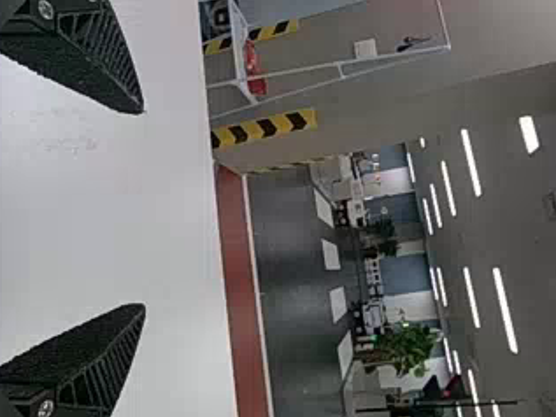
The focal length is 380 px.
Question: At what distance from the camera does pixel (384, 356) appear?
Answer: That's 829.5 centimetres.

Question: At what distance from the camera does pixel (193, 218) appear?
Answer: That's 57.7 centimetres.

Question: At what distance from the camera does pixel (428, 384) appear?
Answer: That's 595.9 centimetres.

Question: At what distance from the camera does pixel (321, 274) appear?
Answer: That's 622.6 centimetres.

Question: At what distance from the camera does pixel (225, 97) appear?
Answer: That's 245.2 centimetres.

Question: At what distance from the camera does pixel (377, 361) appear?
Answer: That's 827.1 centimetres.

